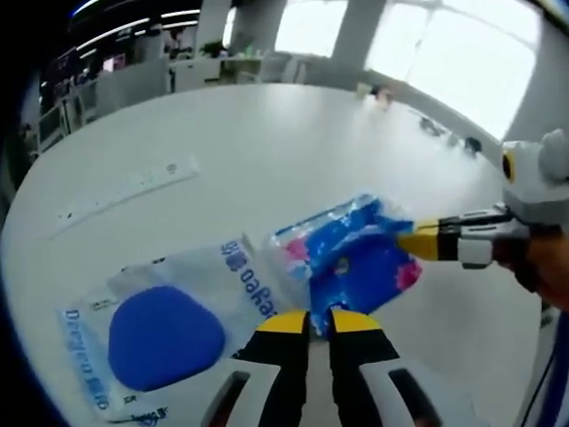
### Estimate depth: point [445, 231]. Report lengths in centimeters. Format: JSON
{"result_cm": 14}

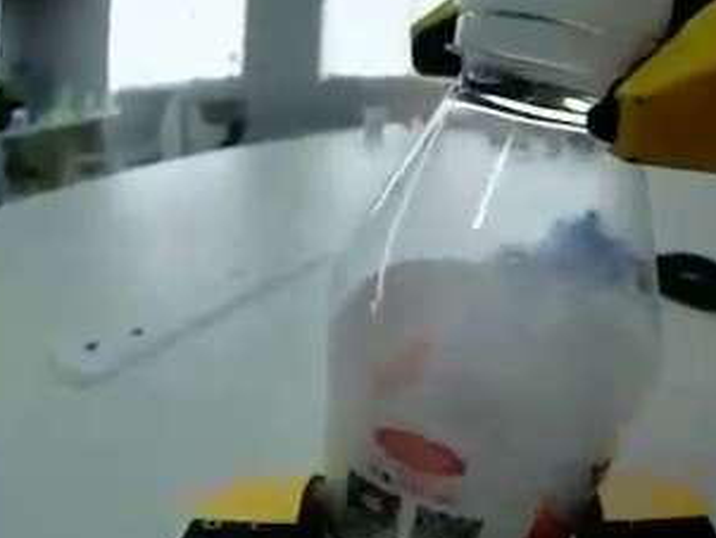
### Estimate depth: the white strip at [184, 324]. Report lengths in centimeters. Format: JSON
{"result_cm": 33}

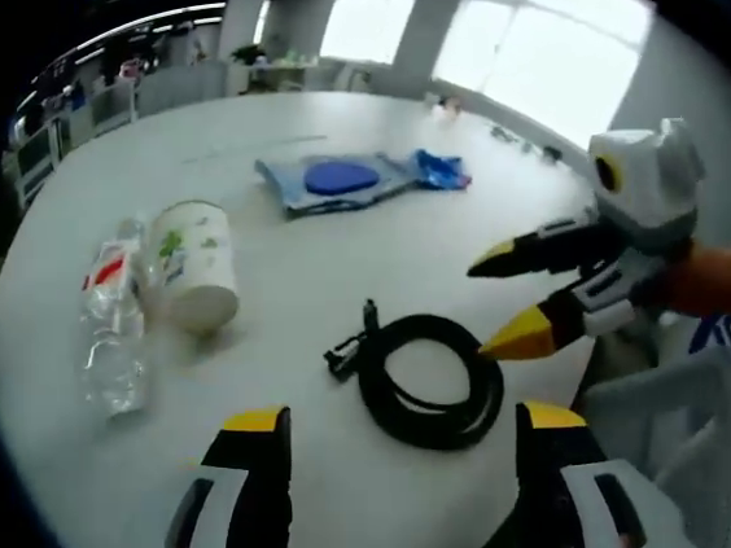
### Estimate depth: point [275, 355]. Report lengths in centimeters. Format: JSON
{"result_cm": 18}

